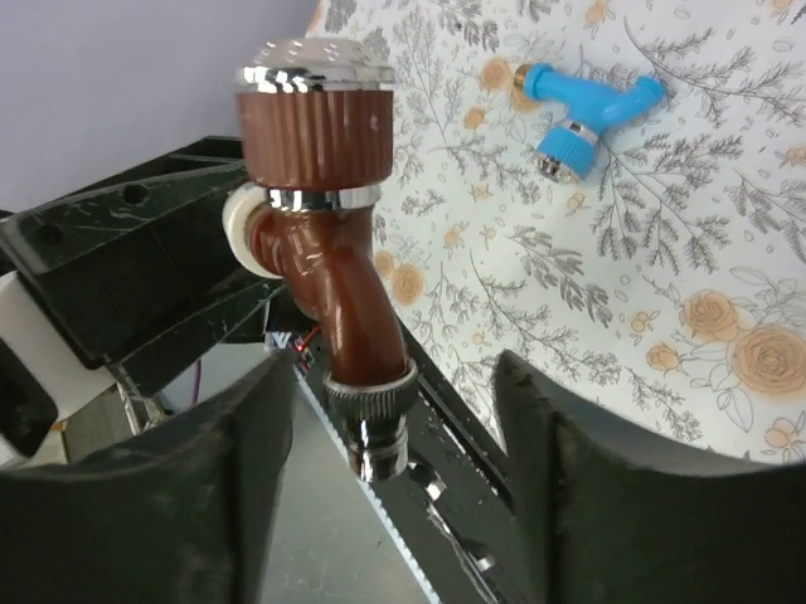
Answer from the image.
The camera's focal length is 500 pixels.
1. If the white fitting near (247, 198) slid sideways at a constant speed, which way, left or right, would get it out of the photo later?
right
2. If a grayscale depth render shows close things white and distant things black, which would be blacker, the white fitting near (247, 198) or the faucet near (600, 107)?
the faucet
3. If a hand at the photo's centre retreats from the faucet near (600, 107), does it go right or left?
left
4. Sliding the camera sideways to get the faucet near (600, 107) out of the shot quickest, which way should it move, left or right?
left
